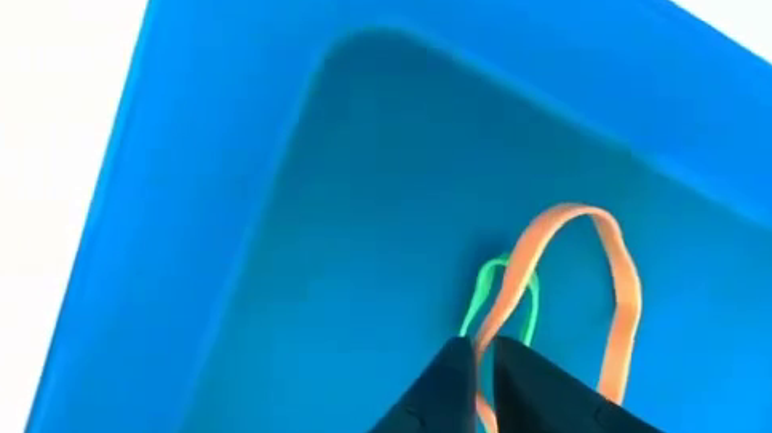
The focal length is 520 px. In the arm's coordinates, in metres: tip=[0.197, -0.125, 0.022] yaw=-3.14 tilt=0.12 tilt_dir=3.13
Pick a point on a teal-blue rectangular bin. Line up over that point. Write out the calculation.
Teal-blue rectangular bin: at (368, 111)
Where the gripper would land: (455, 295)
Offset right in the image ~ -0.021 m
Offset up in the image ~ 0.047 m
Image right, in the arm's axes = (cos(yaw), sin(yaw)) = (cos(-3.14), sin(-3.14)) = (-1.000, -0.002)
Image up, in the arm's axes = (-sin(yaw), cos(yaw)) = (0.002, -1.000)
Move = offset right * image right + offset up * image up = -0.021 * (-1.000, -0.002) + 0.047 * (0.002, -1.000) = (0.021, -0.047) m
New position = tip + move = (0.197, -0.125) + (0.021, -0.047) = (0.218, -0.172) m
Length of the move = sqrt(0.021**2 + (-0.047)**2) = 0.051 m
Lined up already (within 0.02 m)? 0.051 >= 0.02, so no
